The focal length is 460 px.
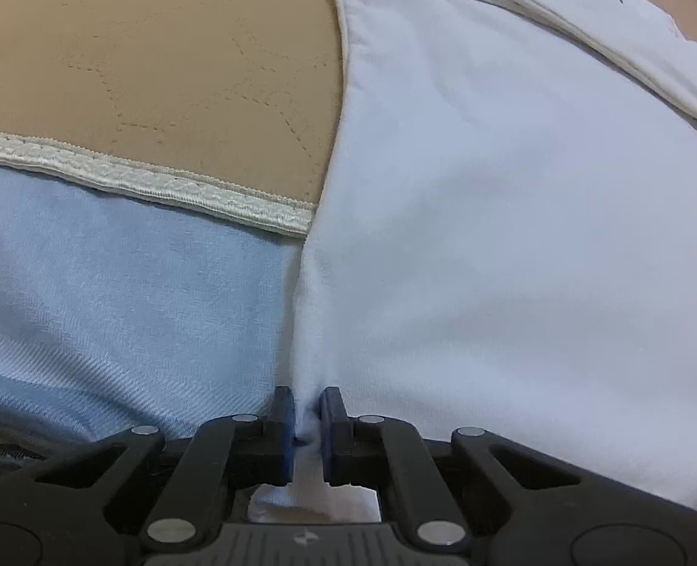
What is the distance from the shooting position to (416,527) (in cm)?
6.4

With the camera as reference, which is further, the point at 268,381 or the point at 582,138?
the point at 582,138

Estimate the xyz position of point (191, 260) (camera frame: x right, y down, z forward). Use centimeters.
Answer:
(-6.4, -0.9, 18.1)

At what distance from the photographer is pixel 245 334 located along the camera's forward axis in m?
0.180

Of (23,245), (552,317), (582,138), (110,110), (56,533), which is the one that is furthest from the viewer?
(582,138)

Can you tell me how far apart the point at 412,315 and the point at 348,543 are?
14.2 centimetres

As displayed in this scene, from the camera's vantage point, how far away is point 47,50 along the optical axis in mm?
189

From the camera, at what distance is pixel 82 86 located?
0.188m

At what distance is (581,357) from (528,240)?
2.72 inches

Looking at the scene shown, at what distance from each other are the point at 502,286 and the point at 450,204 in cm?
4.7

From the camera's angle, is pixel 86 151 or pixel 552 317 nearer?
pixel 86 151

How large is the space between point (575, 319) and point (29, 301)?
0.849 feet

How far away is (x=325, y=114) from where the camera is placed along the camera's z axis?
221 millimetres

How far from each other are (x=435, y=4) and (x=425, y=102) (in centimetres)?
9.9

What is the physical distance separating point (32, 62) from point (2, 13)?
0.217 feet

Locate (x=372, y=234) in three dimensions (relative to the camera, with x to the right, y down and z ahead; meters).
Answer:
(0.011, -0.021, 0.203)

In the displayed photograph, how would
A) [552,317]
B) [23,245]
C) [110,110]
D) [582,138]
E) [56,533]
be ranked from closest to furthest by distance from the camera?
1. [56,533]
2. [23,245]
3. [110,110]
4. [552,317]
5. [582,138]

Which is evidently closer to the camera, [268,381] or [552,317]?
[268,381]

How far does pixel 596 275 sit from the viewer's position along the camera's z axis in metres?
0.241

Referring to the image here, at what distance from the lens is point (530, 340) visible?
0.216 meters

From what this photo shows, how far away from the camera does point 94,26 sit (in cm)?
20.2

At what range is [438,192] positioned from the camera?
222 mm

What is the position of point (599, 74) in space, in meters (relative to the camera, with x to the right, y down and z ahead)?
(0.212, -0.171, 0.314)
